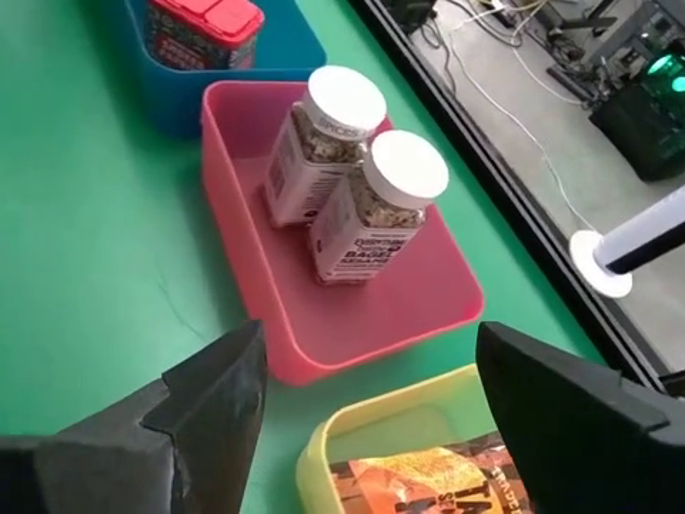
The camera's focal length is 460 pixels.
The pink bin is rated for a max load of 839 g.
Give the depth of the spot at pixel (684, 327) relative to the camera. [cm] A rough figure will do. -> 205 cm
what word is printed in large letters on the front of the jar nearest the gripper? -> BAGEL
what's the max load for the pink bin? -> The pink bin is rated for a max load of 839 g.
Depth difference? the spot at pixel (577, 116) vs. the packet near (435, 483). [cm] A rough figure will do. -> 243 cm
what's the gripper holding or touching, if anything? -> nothing, it's empty
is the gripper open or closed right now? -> open
